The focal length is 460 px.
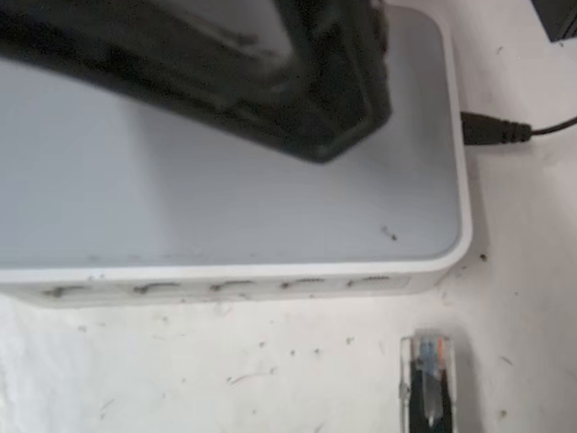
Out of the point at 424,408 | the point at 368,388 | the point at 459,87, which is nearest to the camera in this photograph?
the point at 424,408

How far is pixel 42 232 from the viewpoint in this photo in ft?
0.339

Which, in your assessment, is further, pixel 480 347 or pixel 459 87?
pixel 459 87

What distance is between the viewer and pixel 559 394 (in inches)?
4.14

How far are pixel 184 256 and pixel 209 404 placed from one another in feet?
0.111

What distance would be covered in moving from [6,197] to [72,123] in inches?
0.69

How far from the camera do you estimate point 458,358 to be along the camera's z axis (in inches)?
4.35

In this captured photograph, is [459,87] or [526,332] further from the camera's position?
[459,87]

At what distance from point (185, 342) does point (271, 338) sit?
19 millimetres

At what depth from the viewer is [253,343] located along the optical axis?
4.53 inches

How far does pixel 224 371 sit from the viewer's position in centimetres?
11.3

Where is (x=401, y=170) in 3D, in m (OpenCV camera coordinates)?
(0.026, -0.010, 0.105)

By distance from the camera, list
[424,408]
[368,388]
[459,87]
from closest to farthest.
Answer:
[424,408] → [368,388] → [459,87]

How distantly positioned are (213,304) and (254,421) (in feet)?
0.090

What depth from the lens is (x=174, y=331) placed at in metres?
0.117

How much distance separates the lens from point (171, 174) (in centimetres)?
10.7

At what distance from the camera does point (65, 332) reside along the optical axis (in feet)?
0.389

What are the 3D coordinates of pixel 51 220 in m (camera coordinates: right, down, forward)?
(-0.042, 0.001, 0.104)

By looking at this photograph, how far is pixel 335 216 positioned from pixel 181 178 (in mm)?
32

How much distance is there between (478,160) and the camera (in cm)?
12.9

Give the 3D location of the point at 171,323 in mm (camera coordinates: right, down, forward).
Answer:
(-25, 24, 118)

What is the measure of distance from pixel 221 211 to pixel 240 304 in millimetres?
26

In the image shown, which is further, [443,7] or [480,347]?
[443,7]
